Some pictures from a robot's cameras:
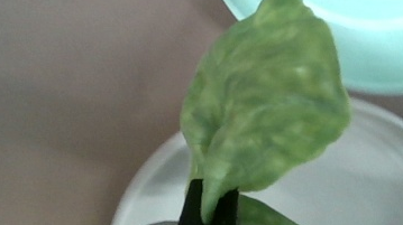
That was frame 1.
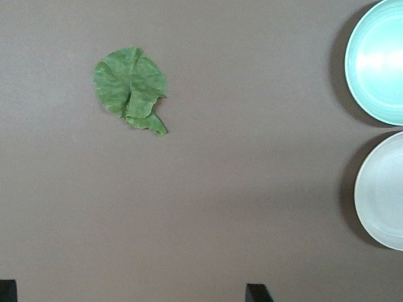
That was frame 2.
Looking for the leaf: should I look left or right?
Left

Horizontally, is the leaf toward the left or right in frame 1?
Right

